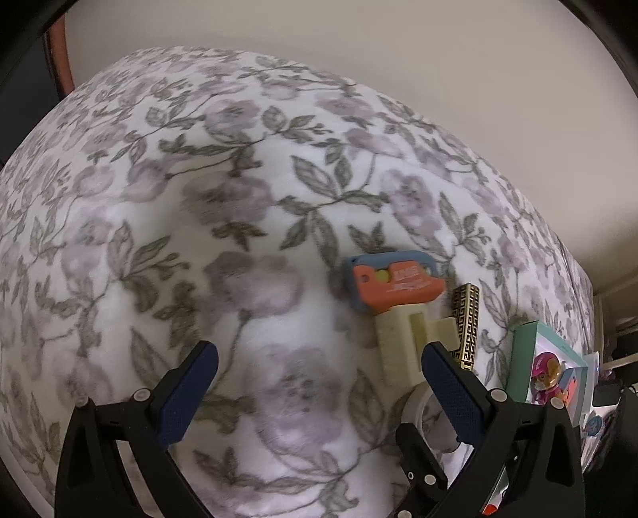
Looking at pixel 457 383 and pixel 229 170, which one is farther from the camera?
pixel 229 170

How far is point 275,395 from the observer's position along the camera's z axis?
13.6 cm

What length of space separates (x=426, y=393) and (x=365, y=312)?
7.4cm

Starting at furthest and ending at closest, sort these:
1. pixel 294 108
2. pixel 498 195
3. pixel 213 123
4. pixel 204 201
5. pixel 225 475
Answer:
pixel 498 195 > pixel 294 108 > pixel 213 123 > pixel 204 201 > pixel 225 475

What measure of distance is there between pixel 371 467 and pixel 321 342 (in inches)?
3.96

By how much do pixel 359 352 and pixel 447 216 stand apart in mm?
163

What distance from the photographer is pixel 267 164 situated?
193 millimetres

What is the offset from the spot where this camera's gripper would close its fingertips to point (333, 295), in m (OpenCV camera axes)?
(0.011, -0.020, 0.035)

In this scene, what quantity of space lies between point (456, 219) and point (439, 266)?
68 mm

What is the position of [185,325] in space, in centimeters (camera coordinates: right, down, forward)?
(-8.5, 3.3, 13.8)

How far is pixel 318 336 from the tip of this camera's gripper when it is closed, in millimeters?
25

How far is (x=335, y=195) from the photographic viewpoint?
0.641 feet

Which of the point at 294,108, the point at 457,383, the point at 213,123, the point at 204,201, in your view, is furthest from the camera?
the point at 294,108

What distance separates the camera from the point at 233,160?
0.189 meters

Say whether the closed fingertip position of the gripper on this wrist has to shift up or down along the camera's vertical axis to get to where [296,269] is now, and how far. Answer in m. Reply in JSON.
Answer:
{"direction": "up", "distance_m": 0.037}

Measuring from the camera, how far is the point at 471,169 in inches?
10.39

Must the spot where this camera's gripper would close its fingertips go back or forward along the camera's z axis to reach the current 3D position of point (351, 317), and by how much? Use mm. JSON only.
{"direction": "forward", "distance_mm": 33}

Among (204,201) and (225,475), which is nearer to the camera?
(225,475)

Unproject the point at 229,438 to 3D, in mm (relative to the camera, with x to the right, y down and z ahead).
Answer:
(-55, 102, 120)

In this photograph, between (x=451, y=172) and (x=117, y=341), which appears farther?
(x=451, y=172)

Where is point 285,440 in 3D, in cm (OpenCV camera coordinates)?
(-2.0, 10.4, 12.7)

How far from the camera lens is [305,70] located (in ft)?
0.905

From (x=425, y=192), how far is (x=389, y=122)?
116 mm

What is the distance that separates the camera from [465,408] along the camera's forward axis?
0.214 ft

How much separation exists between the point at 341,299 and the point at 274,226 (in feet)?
0.233

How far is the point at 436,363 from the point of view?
92 millimetres

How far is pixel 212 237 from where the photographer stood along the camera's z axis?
162mm
